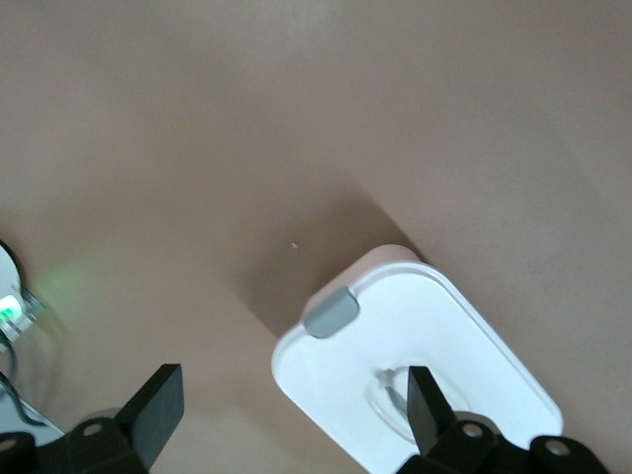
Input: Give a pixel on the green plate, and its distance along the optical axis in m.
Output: Not found.
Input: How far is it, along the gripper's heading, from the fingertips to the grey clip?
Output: 0.243 m.
